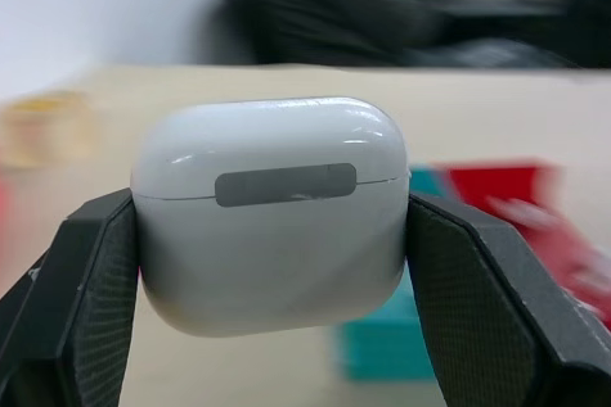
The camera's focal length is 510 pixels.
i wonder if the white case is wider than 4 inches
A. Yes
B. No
B
